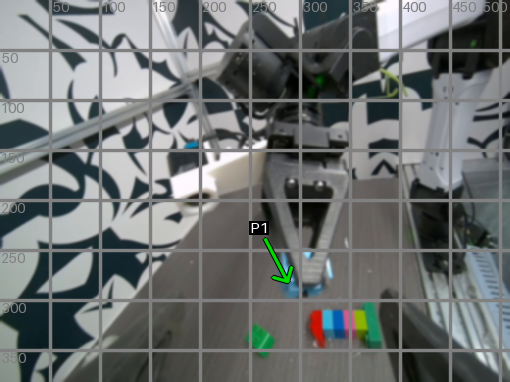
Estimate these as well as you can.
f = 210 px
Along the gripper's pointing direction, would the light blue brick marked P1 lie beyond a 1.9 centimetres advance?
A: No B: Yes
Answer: B
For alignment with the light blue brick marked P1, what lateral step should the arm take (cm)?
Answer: right by 0.5 centimetres
